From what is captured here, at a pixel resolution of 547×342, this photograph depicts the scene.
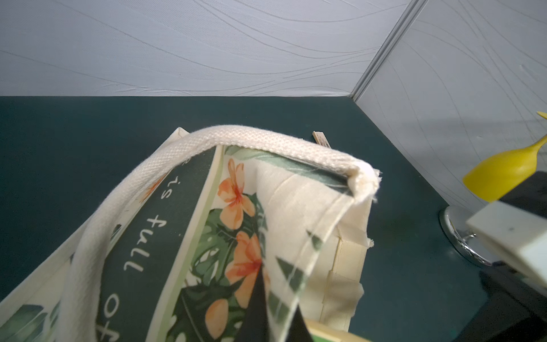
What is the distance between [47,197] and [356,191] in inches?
16.59

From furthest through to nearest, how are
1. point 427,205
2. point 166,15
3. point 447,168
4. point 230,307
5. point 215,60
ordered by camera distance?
point 447,168, point 427,205, point 215,60, point 166,15, point 230,307

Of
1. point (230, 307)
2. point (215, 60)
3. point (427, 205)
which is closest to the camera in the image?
point (230, 307)

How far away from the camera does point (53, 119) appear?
356mm

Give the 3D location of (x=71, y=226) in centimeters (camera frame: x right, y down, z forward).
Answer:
(-28.3, 8.0, 27.1)

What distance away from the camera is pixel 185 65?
450 millimetres

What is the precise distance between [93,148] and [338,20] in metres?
0.64

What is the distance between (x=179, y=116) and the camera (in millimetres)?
448

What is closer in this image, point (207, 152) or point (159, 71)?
point (207, 152)

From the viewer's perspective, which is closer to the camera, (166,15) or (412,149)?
(166,15)

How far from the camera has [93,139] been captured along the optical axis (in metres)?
0.36

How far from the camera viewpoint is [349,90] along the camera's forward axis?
0.77m

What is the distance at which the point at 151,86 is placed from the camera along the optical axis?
0.45m

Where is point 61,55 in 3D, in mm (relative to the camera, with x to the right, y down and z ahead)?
(-386, -191, 349)

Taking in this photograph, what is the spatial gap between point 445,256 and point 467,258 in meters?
0.07

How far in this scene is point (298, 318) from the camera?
0.204 ft

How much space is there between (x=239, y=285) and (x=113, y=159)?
377mm

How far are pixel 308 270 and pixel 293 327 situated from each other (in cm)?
1.7

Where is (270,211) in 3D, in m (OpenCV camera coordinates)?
(0.000, 0.019, 0.085)

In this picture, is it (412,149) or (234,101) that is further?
(412,149)

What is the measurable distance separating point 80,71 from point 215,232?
488mm

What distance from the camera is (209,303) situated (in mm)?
90

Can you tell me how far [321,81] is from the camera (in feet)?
2.20
